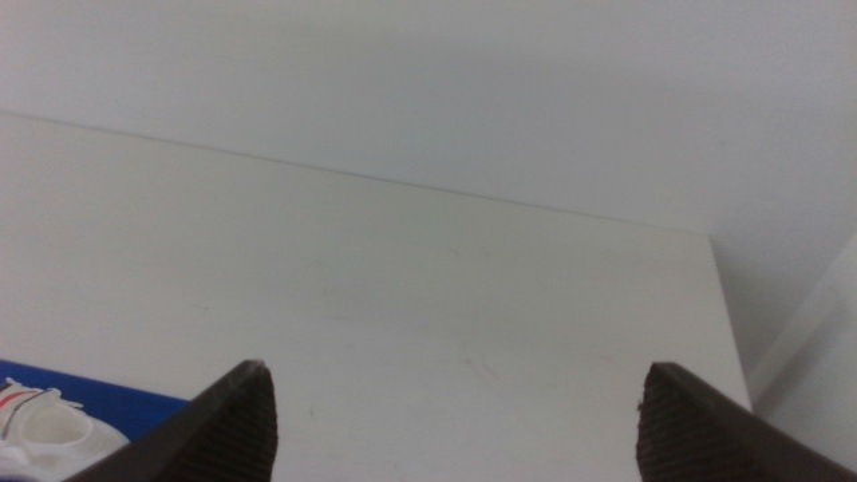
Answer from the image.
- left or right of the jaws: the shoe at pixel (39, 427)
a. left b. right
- a. left
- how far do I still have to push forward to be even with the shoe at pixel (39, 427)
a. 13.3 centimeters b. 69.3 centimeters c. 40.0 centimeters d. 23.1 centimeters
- d. 23.1 centimeters
